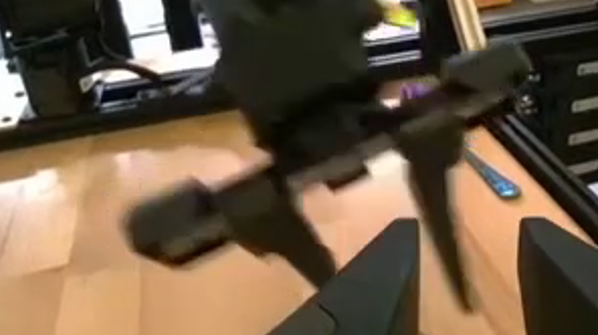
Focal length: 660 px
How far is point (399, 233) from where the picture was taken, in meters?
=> About 0.10 meters.
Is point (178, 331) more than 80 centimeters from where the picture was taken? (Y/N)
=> N.
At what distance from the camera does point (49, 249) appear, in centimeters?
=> Close to 48 centimeters.
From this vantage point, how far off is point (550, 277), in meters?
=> Looks like 0.08 meters.
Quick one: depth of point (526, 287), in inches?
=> About 4 inches from the camera.
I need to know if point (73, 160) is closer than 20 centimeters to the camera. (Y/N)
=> N.
